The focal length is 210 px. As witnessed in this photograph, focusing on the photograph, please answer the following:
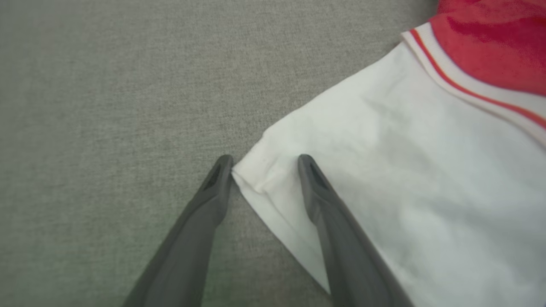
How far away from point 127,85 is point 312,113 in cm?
10.9

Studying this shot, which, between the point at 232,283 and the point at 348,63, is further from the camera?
the point at 348,63

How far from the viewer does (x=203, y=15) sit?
147 mm

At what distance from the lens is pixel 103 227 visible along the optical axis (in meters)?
0.09

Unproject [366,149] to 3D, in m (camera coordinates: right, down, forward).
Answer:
(0.046, 0.002, 0.103)

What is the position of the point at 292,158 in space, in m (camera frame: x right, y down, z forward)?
(0.009, 0.006, 0.103)

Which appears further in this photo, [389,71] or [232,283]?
[389,71]

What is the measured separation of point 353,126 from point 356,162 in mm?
19

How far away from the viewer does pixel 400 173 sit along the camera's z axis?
9.6 centimetres

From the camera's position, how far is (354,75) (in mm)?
118

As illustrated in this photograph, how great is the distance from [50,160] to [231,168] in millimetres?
98

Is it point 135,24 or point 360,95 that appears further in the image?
point 135,24

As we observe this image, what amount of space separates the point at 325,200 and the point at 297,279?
37mm

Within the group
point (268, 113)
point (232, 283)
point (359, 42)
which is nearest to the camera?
point (232, 283)

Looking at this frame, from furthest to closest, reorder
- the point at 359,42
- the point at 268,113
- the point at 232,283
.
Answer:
the point at 359,42
the point at 268,113
the point at 232,283

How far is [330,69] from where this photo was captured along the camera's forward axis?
12.5 cm

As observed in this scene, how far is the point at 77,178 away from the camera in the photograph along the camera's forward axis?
101mm

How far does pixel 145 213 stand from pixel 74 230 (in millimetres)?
34

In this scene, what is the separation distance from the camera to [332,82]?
12.2 centimetres

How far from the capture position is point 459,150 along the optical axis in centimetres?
9.8

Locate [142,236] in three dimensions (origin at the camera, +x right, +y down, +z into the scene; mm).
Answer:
(-58, 41, 91)

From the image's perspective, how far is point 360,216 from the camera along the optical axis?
0.09m

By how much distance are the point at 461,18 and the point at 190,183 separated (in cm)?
17.0
